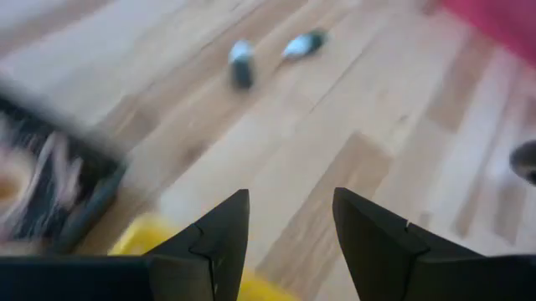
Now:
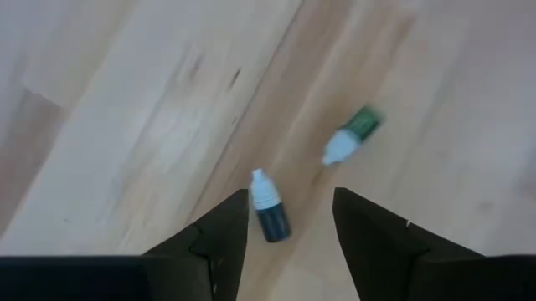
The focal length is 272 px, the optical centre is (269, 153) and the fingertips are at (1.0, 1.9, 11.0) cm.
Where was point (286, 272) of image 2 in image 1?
[244, 120]
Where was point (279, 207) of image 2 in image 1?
[250, 60]
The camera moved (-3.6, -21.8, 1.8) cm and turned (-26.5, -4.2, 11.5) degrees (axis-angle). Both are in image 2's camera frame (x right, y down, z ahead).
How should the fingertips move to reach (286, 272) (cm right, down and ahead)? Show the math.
Match in image 1: (244, 120)
Lens distortion: small
Without the rotation = (244, 120) rotated by (26.5, 4.2, -11.5) degrees = (240, -20)
Parallax in y = -20 − 272 = -292 px
Pixels from centre = -20 − 153 = -173 px
Depth = (focal length × move down − pixels from centre × move ahead) ÷ parallax = (272 × (-21.8) − (-173) × 1.8) ÷ (-292) = (-5929.6 − (-311.4)) ÷ (-292) = -5618.2 ÷ (-292) = 19.2 cm
Right of the camera = (x − centre x) × depth ÷ focal length = (286 − 269) × 19.2 ÷ 272 = 1.2 cm
Down from the camera = (y − centre y) × depth ÷ focal length = (272 − 153) × 19.2 ÷ 272 = 8.4 cm
Offset = (right, down, depth) − fingertips = (1.2, 8.4, 19.2) − (1.0, 1.9, 11.0) = (0.2, 6.5, 8.2) cm
Between the fingers? no
